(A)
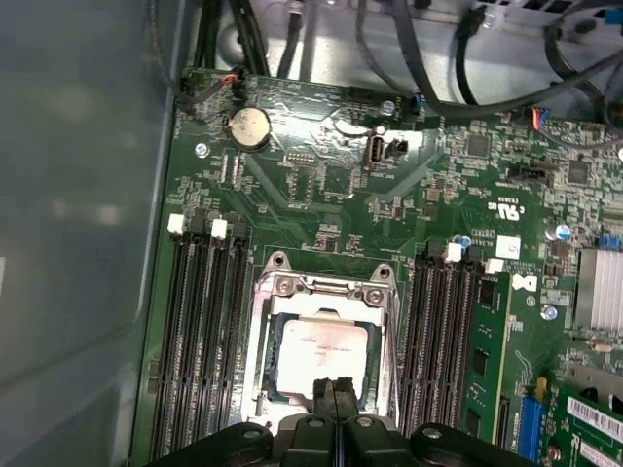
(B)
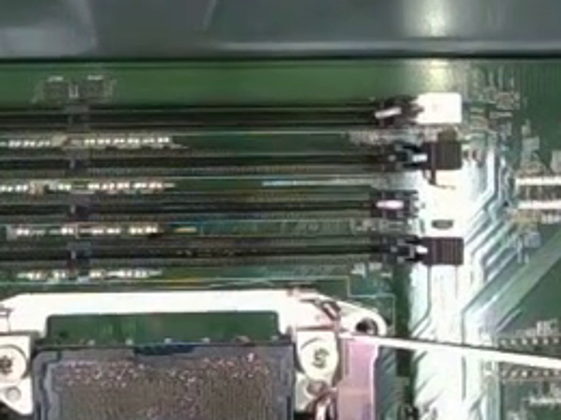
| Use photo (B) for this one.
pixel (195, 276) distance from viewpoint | 20 cm |
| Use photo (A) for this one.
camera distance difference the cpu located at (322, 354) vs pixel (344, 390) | 5 cm |
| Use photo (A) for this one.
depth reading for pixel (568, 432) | 18 cm |
